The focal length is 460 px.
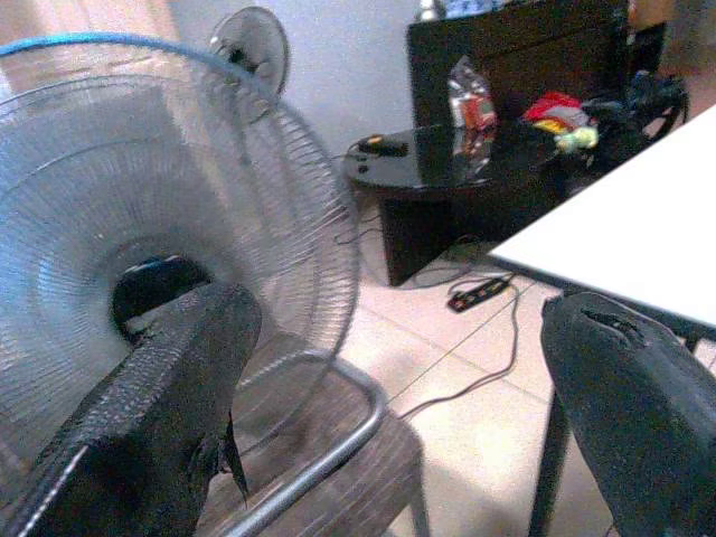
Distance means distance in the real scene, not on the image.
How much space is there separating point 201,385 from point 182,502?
16 millimetres

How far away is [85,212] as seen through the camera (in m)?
0.343

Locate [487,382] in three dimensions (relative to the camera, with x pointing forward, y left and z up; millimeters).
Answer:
(1076, -296, -265)

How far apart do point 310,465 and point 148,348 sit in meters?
0.566

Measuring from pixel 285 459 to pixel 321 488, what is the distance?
0.208ft

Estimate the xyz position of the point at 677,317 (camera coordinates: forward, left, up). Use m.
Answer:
(0.341, -0.236, -0.036)

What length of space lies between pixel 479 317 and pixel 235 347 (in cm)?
124.5

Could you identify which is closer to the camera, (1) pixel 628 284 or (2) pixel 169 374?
(2) pixel 169 374

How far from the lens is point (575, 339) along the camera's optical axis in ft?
0.276

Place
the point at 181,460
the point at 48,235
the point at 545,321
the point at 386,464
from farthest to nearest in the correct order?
the point at 386,464, the point at 48,235, the point at 545,321, the point at 181,460

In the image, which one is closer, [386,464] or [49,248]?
[49,248]

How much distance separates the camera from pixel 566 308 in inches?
3.61

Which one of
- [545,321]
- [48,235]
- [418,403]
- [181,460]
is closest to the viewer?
[181,460]

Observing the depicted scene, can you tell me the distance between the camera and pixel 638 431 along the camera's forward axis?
0.218 feet

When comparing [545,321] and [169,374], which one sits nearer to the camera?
[169,374]

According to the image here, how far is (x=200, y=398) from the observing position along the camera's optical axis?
0.068 meters

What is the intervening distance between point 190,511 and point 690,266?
0.447 metres

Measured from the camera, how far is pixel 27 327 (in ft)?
1.102

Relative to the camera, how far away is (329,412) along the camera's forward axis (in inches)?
25.79

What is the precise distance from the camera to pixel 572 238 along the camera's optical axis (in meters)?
0.460

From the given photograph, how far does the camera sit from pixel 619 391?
2.81 inches

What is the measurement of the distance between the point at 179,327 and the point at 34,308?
33.9 centimetres

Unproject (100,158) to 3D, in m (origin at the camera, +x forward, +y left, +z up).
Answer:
(0.345, 0.197, 0.084)
